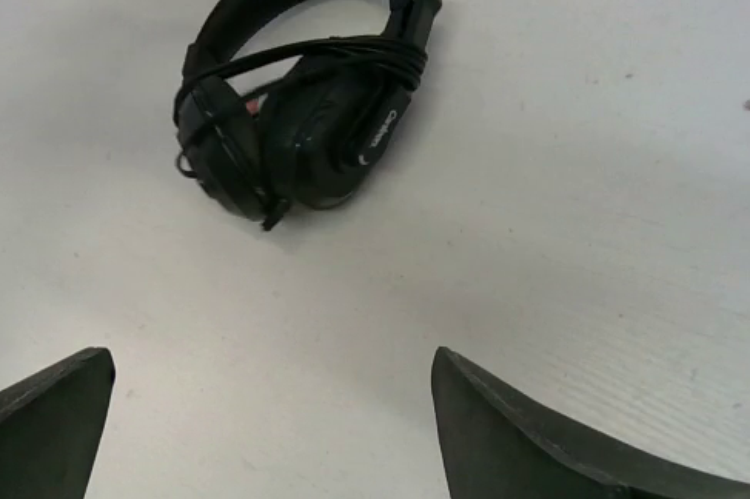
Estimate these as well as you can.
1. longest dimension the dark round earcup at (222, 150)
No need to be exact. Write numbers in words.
Three inches
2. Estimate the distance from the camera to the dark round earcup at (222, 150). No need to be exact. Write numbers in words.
Thirteen inches
